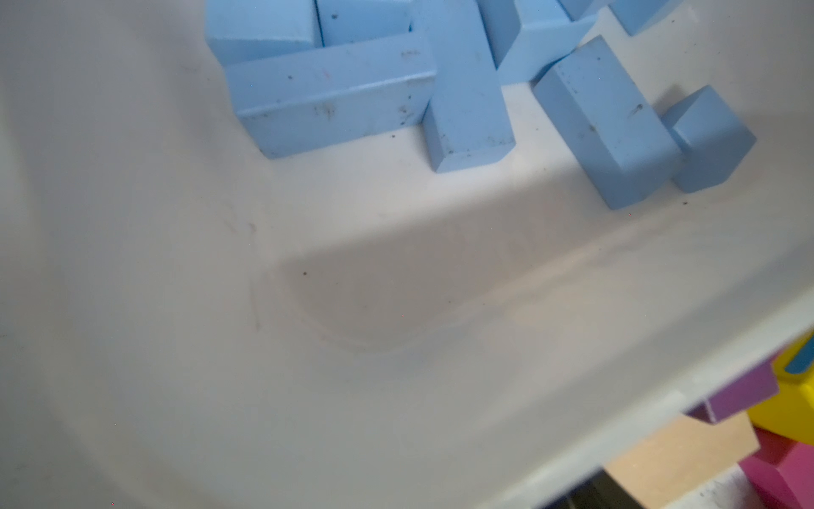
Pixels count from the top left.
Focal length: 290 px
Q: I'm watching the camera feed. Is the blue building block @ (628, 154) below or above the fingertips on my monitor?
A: above
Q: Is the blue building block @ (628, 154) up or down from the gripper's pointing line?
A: up
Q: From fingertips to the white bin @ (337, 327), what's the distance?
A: roughly 1.4in
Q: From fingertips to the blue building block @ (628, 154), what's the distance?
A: roughly 4.8in
